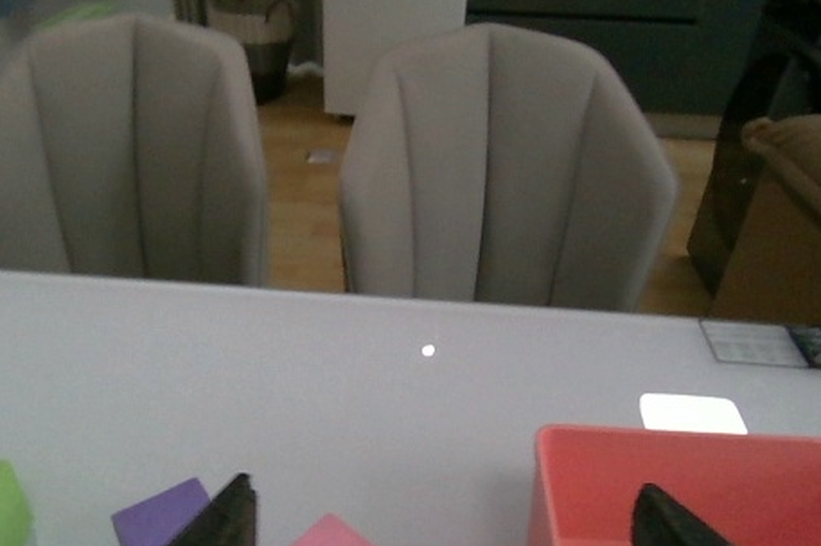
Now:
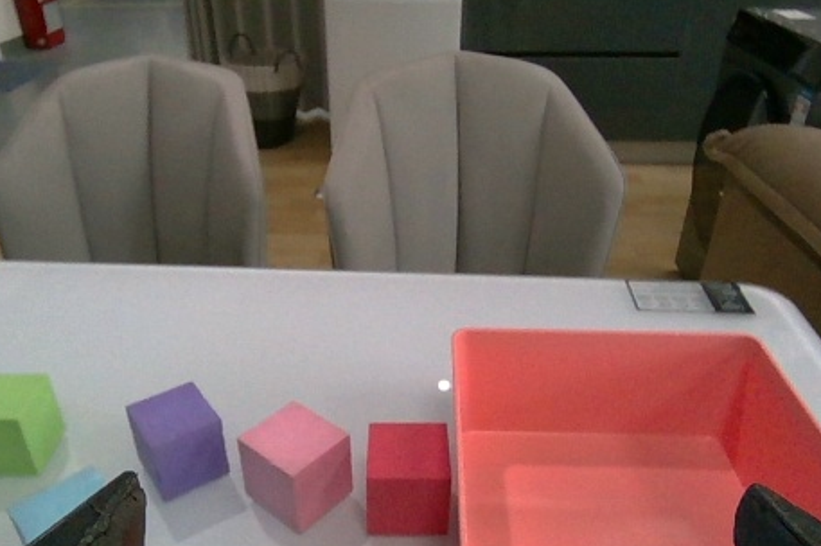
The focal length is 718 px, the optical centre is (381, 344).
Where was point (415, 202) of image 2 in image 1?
[441, 200]
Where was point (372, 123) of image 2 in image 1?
[396, 108]
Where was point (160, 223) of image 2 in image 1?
[146, 213]
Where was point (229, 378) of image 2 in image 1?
[236, 445]
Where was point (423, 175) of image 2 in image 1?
[450, 170]
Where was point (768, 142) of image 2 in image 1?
[817, 137]
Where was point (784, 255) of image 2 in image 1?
out of view
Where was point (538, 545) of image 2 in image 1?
out of view
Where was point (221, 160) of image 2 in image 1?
[219, 144]
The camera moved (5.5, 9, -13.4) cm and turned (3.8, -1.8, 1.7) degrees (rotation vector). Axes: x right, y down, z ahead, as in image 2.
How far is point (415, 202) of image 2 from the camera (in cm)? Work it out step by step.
Same point in image 1: (441, 200)
Lens distortion: small
With the camera's turn undone = (441, 200) rotated by (-3.8, 1.8, -1.7) degrees = (459, 247)
Parallax in y = 247 − 202 = 45 px
Pixels from centre = 247 − 344 = -97 px
Depth = (focal length × move down − pixels from centre × move ahead) / parallax = (718 × 9 − (-97) × (-13.4)) / 45 = (6462 − 1299.8) / 45 = 5162.2 / 45 = 114.7 cm
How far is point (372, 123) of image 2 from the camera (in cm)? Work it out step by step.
Same point in image 1: (396, 108)
Lens distortion: small
With the camera's turn undone = (396, 108) rotated by (-3.8, 1.8, -1.7) degrees = (412, 159)
Parallax in x = 412 − 372 = 40 px
Pixels from centre = 412 − 381 = 31 px
Depth = (focal length × move right − pixels from centre × move ahead) / parallax = (718 × 5.5 − 31 × (-13.4)) / 40 = (3949 − (-415.4)) / 40 = 4364.4 / 40 = 109.1 cm
